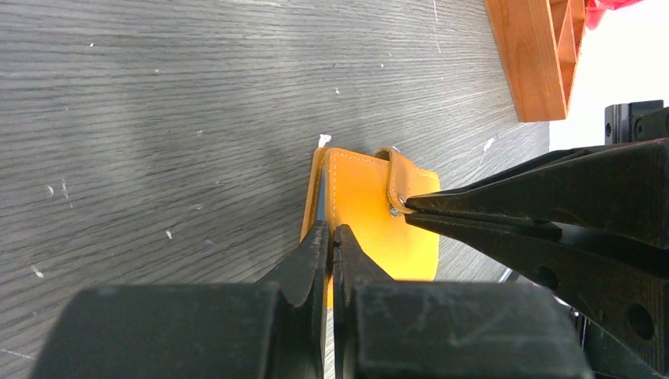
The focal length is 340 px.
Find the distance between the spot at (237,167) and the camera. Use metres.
0.133 metres
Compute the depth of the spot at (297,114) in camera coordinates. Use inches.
6.1 inches
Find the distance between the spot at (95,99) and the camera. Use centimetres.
9.7 centimetres
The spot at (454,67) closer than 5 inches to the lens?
no
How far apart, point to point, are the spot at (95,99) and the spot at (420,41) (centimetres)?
20.0 centimetres
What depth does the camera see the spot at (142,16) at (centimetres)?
10.6 centimetres
